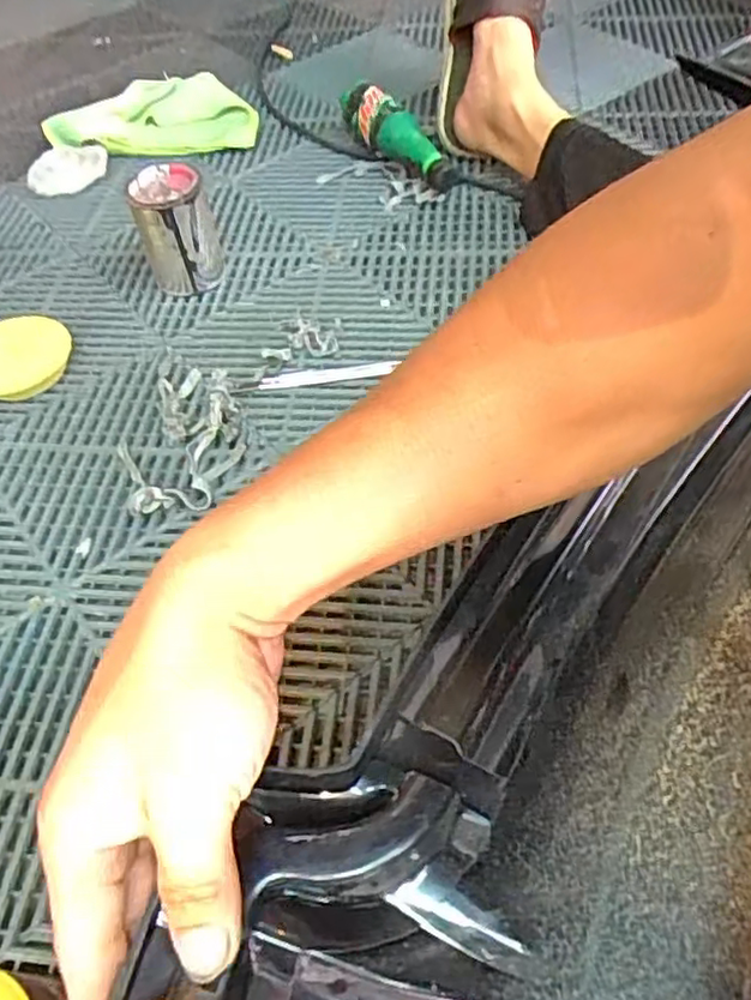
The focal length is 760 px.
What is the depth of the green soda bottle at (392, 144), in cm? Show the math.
Endpoints: (343, 95), (450, 189)
Physical size: about 16.0 cm
Apparent size = sqrt((450 - 343)^2 + (189 - 95)^2) = 142 px
Depth = focal length * physical size / apparent size = 760 * 16.0 / 142 = 85.6 cm
